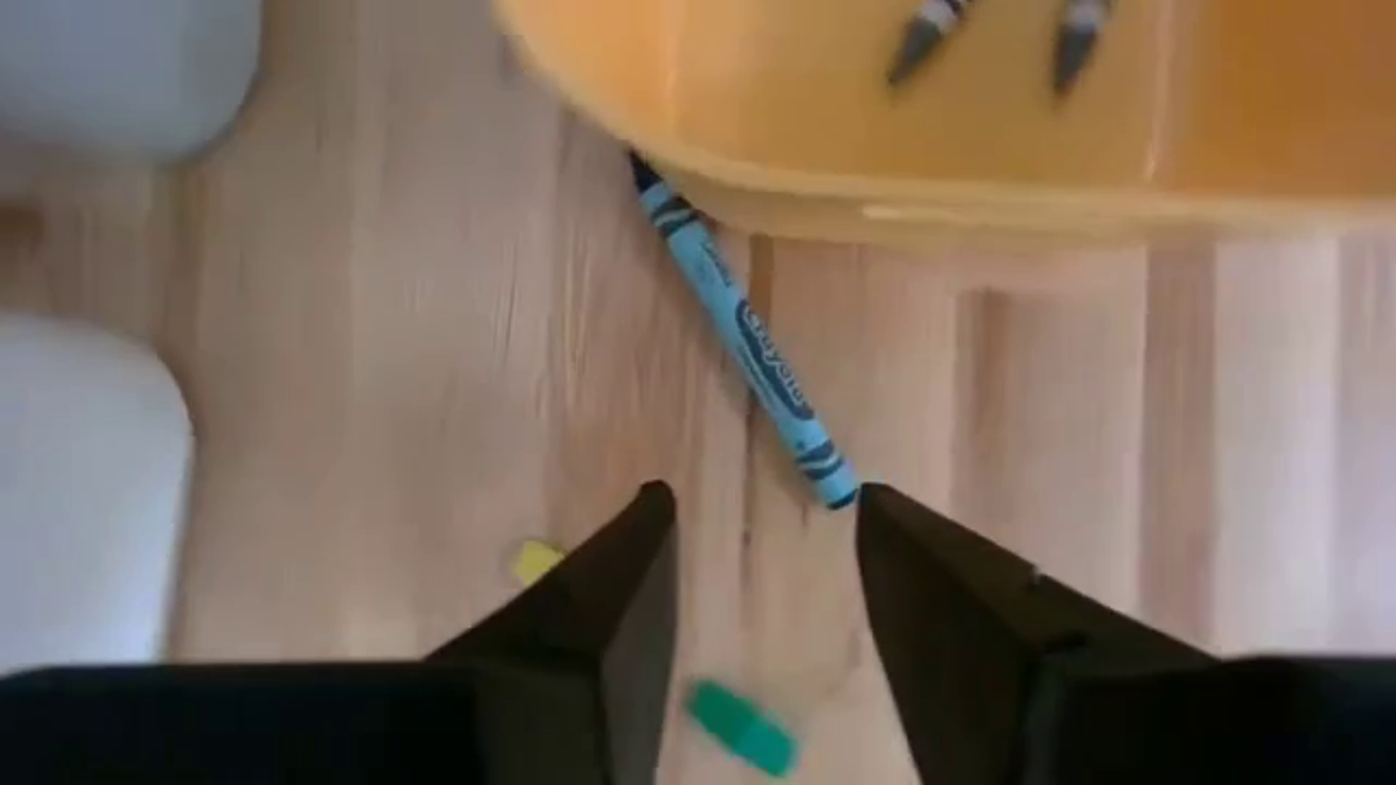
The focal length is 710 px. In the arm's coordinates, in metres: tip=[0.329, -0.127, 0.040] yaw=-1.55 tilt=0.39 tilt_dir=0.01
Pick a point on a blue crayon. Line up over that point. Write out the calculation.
Blue crayon: at (747, 363)
Spot straight below the gripper: (758, 482)
Gap right in the image ≈ -0.002 m
Gap up in the image ≈ 0.026 m
Image right, in the arm's axes = (cos(yaw), sin(yaw)) = (cos(-1.55), sin(-1.55)) = (0.021, -1.000)
Image up, in the arm's axes = (-sin(yaw), cos(yaw)) = (1.000, 0.021)
Move = gap right · image right + gap up · image up = -0.002 · (0.021, -1.000) + 0.026 · (1.000, 0.021) = (0.026, 0.003) m
Goal = tip + move = (0.329, -0.127) + (0.026, 0.003) = (0.355, -0.124) m
Distance to move = √(0.026² + 0.003²) = 0.026 m
Lined up to begin with (within 0.02 m)? 0.026 ≥ 0.02, so no
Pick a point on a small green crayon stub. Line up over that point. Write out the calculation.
Small green crayon stub: at (736, 727)
Spot straight below the gripper: (758, 482)
Gap right in the image ≈ -0.005 m
Gap up in the image ≈ -0.053 m
Image right, in the arm's axes = (cos(yaw), sin(yaw)) = (cos(-1.55), sin(-1.55)) = (0.021, -1.000)
Image up, in the arm's axes = (-sin(yaw), cos(yaw)) = (1.000, 0.021)
Move = gap right · image right + gap up · image up = -0.005 · (0.021, -1.000) + (-0.053) · (1.000, 0.021) = (-0.053, 0.004) m
Goal = tip + move = (0.329, -0.127) + (-0.053, 0.004) = (0.276, -0.123) m
Distance to move = √((-0.053)² + 0.004²) = 0.053 m
Lined up to begin with (within 0.02 m)? 0.053 ≥ 0.02, so no
